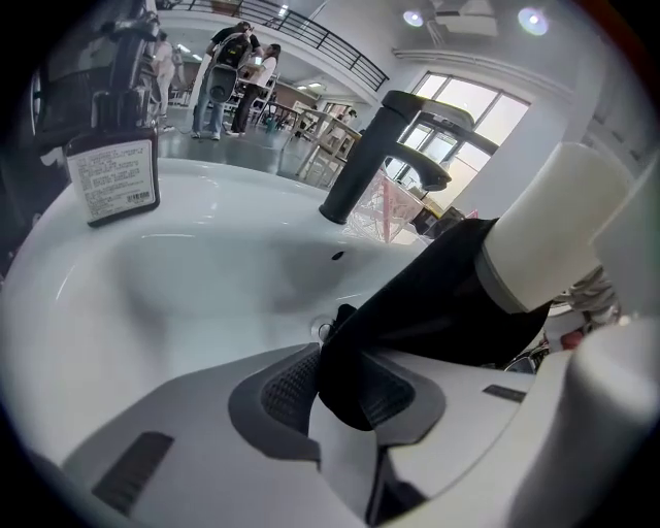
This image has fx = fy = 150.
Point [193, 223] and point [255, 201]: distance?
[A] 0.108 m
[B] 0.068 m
B
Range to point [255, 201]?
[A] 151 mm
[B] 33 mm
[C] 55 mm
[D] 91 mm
A
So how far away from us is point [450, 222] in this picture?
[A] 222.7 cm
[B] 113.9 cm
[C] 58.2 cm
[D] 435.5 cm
A
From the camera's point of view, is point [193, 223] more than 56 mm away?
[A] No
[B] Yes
B
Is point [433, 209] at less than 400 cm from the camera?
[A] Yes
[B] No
A
